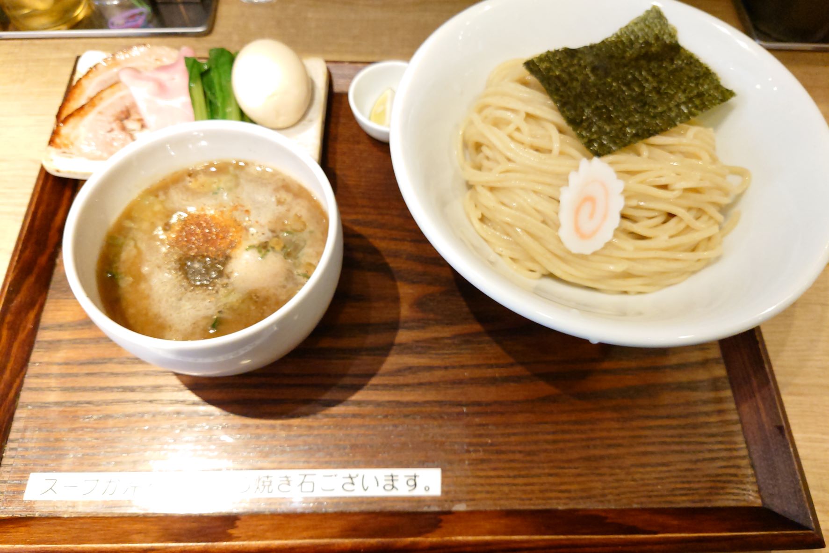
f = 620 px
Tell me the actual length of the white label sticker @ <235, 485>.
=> 20.0 cm
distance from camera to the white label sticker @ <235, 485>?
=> 30.2 cm
